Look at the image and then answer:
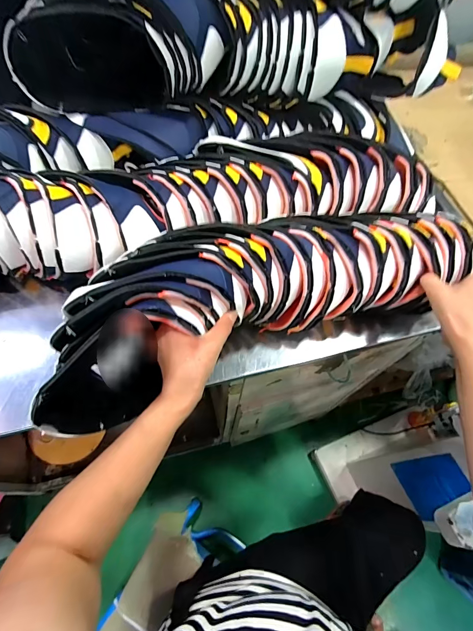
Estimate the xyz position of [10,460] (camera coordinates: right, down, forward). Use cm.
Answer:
(-69.3, 44.9, 96.5)

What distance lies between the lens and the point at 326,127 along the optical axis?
22.72 inches

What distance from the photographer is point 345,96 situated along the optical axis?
1.865 feet

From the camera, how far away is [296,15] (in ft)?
1.57

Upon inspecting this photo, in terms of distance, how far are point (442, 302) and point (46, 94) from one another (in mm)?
642

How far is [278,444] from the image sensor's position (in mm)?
1174

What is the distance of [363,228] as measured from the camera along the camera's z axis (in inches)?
16.11

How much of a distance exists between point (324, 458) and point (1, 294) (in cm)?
106.2

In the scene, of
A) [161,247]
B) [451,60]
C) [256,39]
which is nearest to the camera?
[161,247]

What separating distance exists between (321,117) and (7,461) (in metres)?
1.20

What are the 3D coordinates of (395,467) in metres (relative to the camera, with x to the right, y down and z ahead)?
(0.406, 0.390, 0.807)

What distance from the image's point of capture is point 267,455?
1.16 metres

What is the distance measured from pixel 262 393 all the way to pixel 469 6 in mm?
1160

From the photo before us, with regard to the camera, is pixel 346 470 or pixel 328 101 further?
pixel 346 470

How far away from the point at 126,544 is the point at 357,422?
0.92m

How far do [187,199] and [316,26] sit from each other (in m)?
0.30

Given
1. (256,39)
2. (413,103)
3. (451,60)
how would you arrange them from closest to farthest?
1. (256,39)
2. (451,60)
3. (413,103)

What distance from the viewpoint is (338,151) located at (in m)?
0.48

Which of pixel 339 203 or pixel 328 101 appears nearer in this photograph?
pixel 339 203

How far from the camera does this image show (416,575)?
105.4 centimetres

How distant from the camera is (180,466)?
3.744 feet

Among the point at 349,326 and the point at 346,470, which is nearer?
the point at 349,326

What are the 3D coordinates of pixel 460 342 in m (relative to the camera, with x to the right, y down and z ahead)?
(0.254, 0.032, 0.366)
